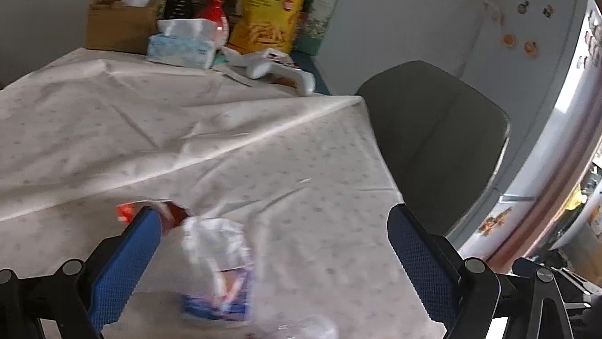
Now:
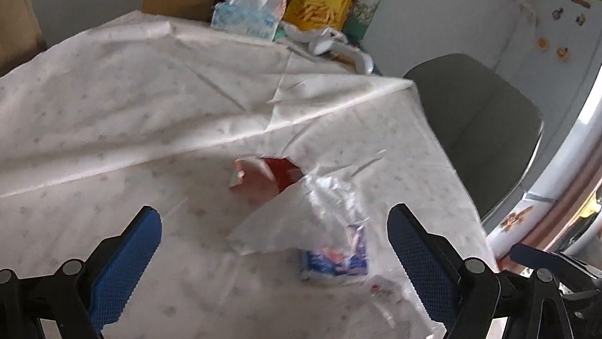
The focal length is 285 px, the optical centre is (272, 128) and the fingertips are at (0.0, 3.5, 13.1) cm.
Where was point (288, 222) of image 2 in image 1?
[165, 265]
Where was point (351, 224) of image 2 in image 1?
[230, 269]
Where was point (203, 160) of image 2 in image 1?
[107, 202]
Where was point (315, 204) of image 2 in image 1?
[190, 248]
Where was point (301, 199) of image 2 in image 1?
[178, 243]
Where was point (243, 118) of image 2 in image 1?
[150, 158]
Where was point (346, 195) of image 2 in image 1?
[231, 237]
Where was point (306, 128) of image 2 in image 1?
[220, 163]
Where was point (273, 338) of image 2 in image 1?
out of view
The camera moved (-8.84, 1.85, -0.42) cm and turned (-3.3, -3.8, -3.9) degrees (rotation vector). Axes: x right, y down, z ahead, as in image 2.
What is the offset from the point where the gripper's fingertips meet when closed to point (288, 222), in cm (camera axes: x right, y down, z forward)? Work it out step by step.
Match in image 1: (165, 265)
Lens distortion: too large to triangulate
Depth: about 20.1 cm
Right of the camera: about 1.2 cm
Down from the camera: about 6.9 cm
From the fingertips = (right, down, depth) - fingertips = (1.2, 6.9, 20.1) - (0.0, 3.5, 13.1) = (1.2, 3.4, 7.0) cm
Would closing now pinch that exact spot? no
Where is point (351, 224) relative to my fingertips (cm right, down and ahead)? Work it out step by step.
Match in image 1: (230, 269)
Lens distortion: too large to triangulate
Depth: about 20.7 cm
Right of the camera: about 6.1 cm
Down from the camera: about 7.5 cm
From the fingertips = (right, down, depth) - fingertips = (6.1, 7.5, 20.7) - (0.0, 3.5, 13.1) = (6.1, 4.0, 7.6) cm
Would closing now pinch that exact spot? no
